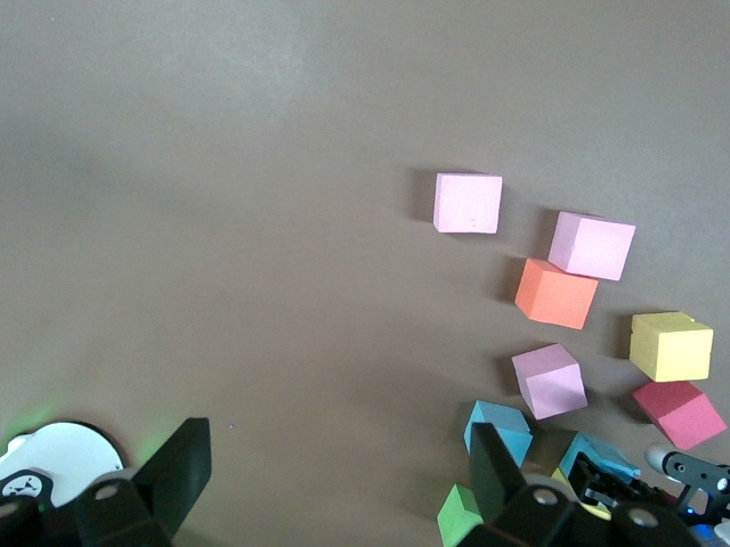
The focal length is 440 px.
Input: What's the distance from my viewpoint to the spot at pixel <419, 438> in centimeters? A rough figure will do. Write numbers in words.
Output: Sixty-two centimetres.
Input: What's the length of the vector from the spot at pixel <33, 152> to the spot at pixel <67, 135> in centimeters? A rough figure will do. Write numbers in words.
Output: Five centimetres.
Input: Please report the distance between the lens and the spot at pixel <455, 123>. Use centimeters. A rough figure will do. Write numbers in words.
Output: Fifty-one centimetres.
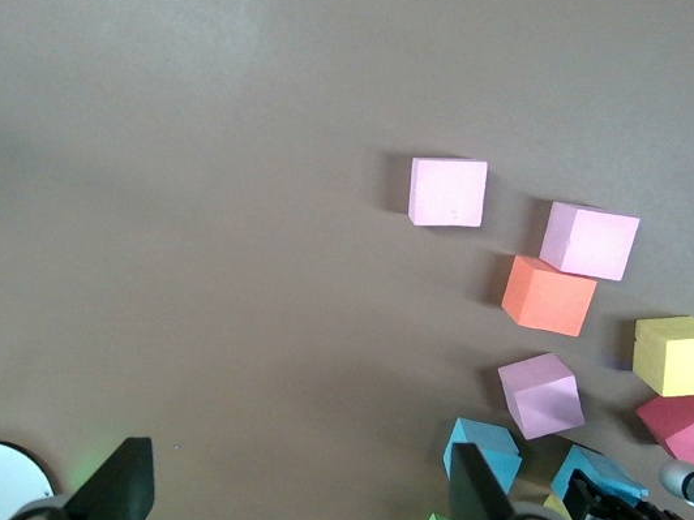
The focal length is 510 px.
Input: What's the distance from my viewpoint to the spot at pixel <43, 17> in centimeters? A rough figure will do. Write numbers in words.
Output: Fifty centimetres.
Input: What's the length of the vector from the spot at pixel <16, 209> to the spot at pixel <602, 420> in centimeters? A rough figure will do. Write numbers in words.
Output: Seventy-one centimetres.
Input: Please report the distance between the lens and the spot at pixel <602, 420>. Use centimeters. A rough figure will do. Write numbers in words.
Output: Fifty-nine centimetres.
